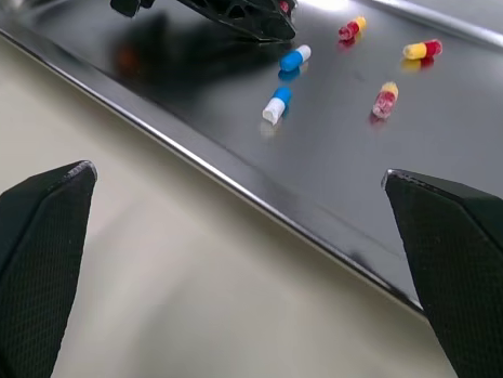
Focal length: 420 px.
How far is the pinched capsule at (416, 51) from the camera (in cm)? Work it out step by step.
Actual size ≈ 2.1 cm
Edges: (403, 54), (441, 46)
Size in the image = √((441 − 403)² + (54 − 46)²) = 39 px
Distance from the camera = focal length × actual size ÷ size in the image = 420 × 2.1 ÷ 39 = 22.6 cm
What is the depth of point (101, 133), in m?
0.170
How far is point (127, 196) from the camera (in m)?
0.149
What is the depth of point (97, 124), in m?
0.174
